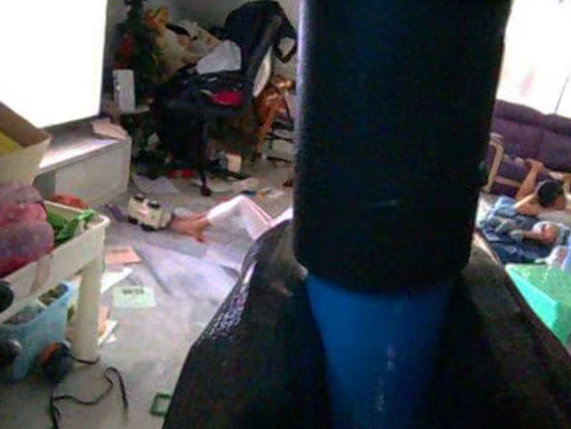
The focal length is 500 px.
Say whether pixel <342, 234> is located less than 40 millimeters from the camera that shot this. no
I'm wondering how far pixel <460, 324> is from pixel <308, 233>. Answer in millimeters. 24 millimeters
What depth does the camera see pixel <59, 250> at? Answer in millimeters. 1087 millimeters
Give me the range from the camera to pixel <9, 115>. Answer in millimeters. 1197 millimeters
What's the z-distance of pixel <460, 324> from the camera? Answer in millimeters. 65 millimeters
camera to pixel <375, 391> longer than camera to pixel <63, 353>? no
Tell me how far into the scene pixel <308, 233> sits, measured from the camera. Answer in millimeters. 63 millimeters
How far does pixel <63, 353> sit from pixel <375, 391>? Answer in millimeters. 1356 millimeters
